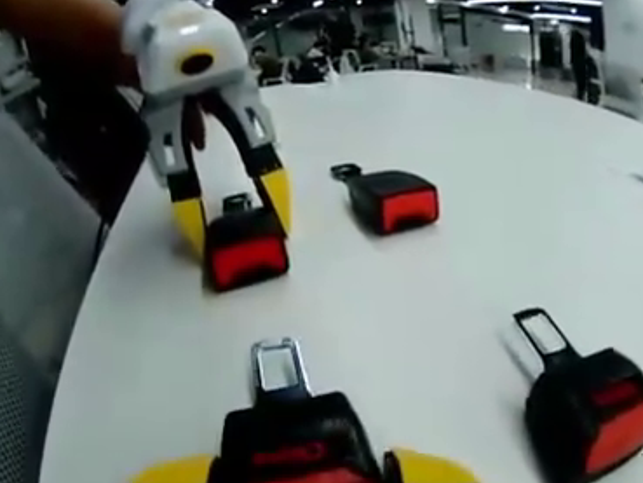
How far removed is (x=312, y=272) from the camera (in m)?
0.228

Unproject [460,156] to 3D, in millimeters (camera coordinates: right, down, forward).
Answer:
(163, -103, 402)

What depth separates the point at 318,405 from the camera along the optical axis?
120 mm

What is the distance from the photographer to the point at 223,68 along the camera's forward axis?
9.02 inches

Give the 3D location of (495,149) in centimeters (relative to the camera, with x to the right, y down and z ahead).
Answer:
(22.2, -12.4, 42.5)

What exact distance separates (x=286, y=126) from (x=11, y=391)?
0.595m

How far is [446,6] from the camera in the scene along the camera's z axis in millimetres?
4761

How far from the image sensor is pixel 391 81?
113.6cm

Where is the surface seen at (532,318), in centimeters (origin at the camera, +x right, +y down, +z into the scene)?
(10.6, 3.4, 15.9)

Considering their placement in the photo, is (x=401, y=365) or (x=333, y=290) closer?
(x=401, y=365)

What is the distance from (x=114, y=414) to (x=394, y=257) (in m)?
0.188

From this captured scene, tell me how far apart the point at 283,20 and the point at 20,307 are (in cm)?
651.8

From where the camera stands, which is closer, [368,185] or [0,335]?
[0,335]

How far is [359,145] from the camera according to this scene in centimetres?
47.5

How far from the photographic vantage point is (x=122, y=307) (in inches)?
8.66

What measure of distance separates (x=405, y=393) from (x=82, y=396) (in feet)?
0.539

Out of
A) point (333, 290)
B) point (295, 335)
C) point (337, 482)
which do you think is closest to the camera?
point (337, 482)

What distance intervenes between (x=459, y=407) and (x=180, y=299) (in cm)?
17.5

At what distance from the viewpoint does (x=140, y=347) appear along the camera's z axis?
0.184 meters

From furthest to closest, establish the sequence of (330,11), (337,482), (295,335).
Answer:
(330,11), (295,335), (337,482)

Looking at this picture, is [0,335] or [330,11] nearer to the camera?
[0,335]

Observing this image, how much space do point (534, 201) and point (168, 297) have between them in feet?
1.010

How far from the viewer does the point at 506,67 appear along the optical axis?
4753 mm
